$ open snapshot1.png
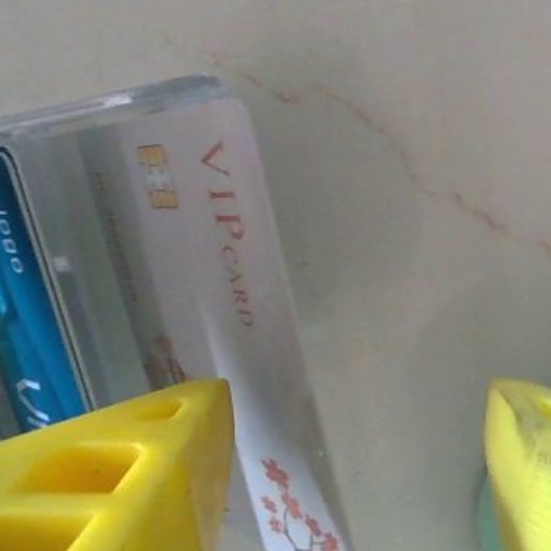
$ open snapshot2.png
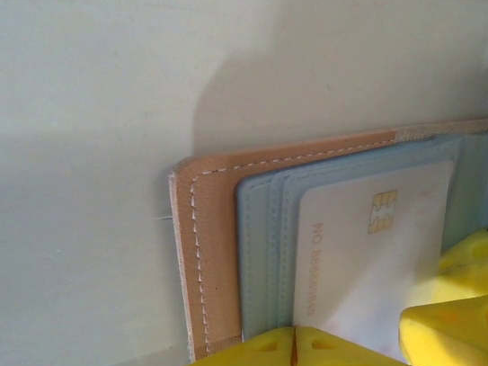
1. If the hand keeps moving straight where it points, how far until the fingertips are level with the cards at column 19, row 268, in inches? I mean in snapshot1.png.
0.7 inches
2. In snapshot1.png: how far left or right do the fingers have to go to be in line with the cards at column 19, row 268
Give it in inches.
Left 2.3 inches
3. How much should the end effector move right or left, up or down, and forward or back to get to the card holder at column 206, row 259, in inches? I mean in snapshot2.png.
Left 0.7 inches, up 1.3 inches, back 0.3 inches
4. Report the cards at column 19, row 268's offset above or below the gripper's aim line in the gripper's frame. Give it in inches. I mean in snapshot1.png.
Up 0.5 inches
